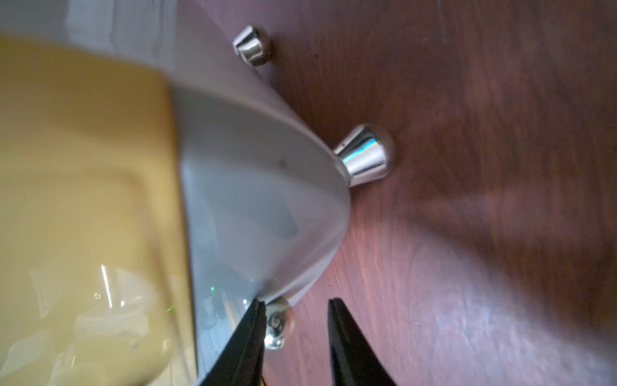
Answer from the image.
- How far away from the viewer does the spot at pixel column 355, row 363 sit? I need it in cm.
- 6.5 centimetres
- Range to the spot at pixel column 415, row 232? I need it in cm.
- 10.3 centimetres
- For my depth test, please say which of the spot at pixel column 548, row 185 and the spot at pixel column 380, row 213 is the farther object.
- the spot at pixel column 380, row 213
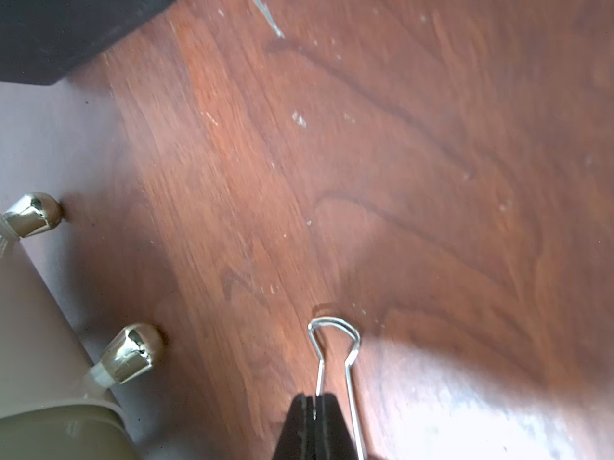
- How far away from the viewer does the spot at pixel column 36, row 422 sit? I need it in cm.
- 12.9 centimetres
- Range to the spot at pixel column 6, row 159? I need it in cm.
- 26.8 centimetres
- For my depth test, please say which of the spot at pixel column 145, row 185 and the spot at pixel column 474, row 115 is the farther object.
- the spot at pixel column 145, row 185
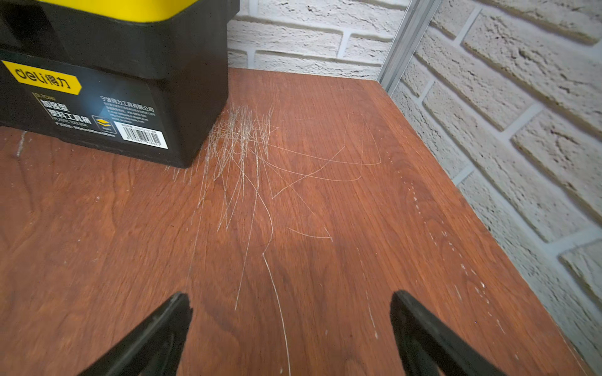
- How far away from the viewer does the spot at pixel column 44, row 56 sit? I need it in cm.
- 15.5 centimetres
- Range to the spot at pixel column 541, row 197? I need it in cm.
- 24.0 centimetres
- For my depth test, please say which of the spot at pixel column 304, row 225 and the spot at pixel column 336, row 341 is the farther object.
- the spot at pixel column 304, row 225
